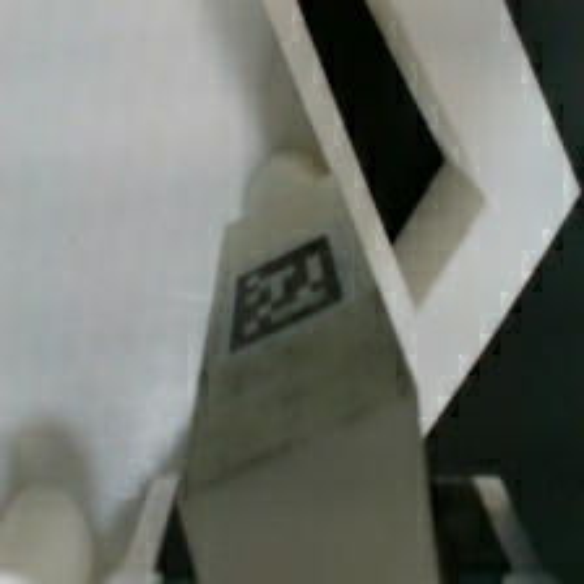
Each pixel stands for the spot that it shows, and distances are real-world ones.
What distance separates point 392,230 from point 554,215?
0.149ft

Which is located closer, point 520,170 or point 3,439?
point 520,170

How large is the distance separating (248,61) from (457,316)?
0.07 meters

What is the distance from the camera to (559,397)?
6.21 inches

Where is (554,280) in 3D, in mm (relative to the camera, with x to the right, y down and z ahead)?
(92, -1, 147)

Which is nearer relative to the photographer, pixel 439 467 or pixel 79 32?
pixel 79 32

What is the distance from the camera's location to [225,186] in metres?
0.13

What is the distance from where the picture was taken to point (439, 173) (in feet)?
0.42

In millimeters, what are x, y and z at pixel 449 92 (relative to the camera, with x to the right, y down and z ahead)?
(38, -27, 103)

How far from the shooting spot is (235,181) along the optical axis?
131 millimetres

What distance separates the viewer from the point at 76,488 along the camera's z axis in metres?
0.15

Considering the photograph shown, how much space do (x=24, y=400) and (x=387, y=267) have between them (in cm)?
12.4

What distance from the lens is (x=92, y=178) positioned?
0.13 m

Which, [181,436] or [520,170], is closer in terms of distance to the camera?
[520,170]

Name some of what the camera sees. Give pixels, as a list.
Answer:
- leg (301, 366)

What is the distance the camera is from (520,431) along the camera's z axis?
16.0 cm

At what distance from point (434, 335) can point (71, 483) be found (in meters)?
0.13

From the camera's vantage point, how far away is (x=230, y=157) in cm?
13.0
